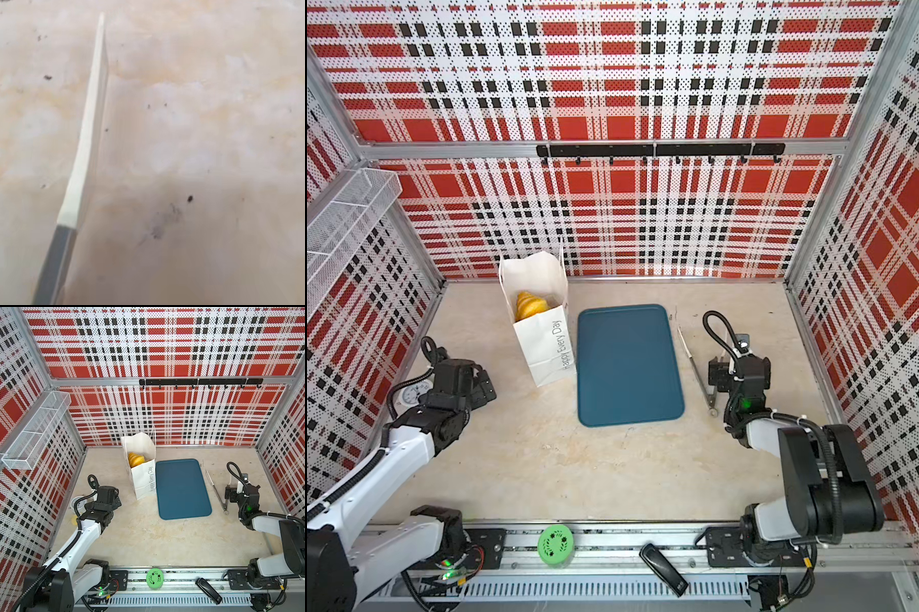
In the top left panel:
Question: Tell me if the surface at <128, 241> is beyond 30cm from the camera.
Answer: no

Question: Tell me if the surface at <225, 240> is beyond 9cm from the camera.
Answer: yes

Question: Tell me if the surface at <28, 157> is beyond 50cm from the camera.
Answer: no

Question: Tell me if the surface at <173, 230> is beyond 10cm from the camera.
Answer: yes

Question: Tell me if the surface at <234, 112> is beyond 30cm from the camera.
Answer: no

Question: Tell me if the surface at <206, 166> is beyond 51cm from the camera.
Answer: no

